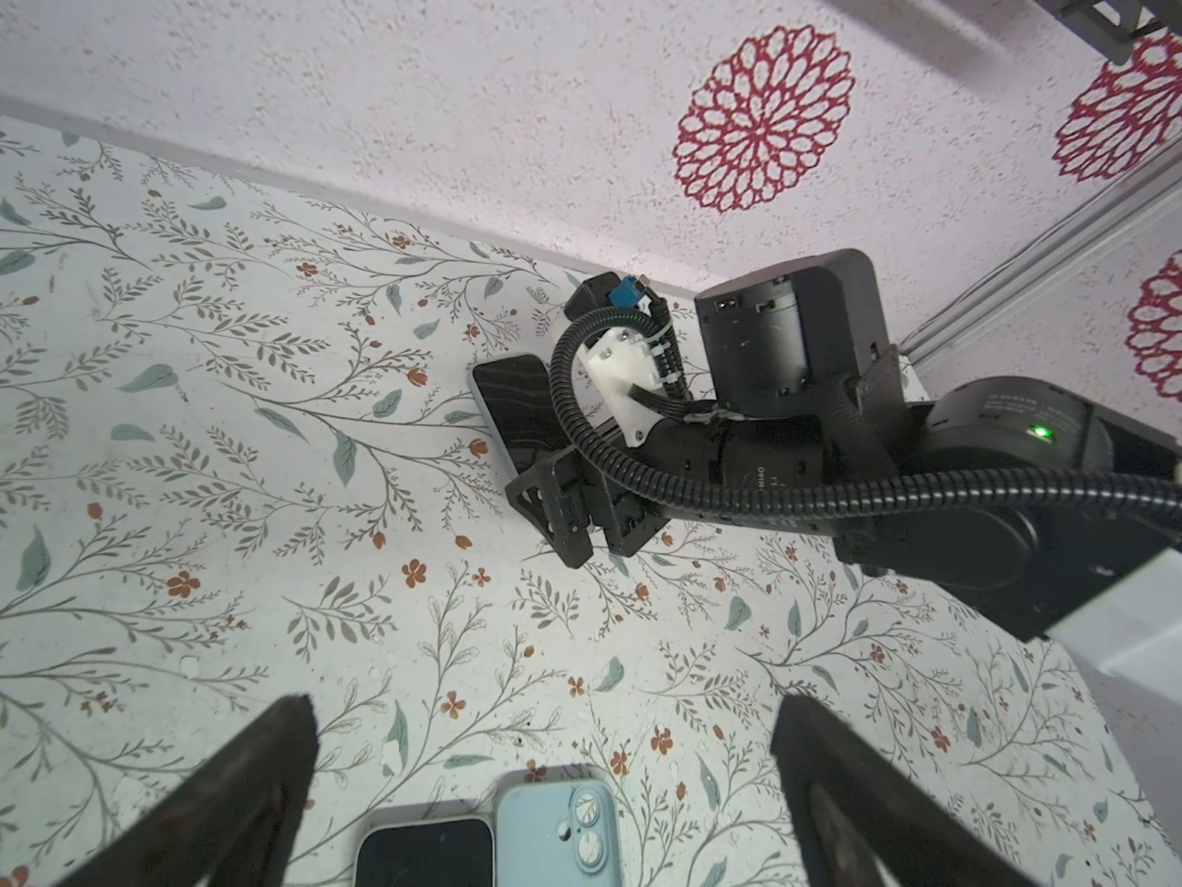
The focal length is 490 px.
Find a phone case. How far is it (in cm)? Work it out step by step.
Location: (555, 820)
Opposite edges: (495, 833), (617, 833)
Apparent size = 617 - 495 = 122 px
True size ≈ 7.4 cm
Depth = focal length · true size / apparent size = 490 · 7.4 / 122 = 29.7 cm
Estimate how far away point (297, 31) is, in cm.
39.6
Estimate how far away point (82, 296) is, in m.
0.338
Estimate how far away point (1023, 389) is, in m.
0.191
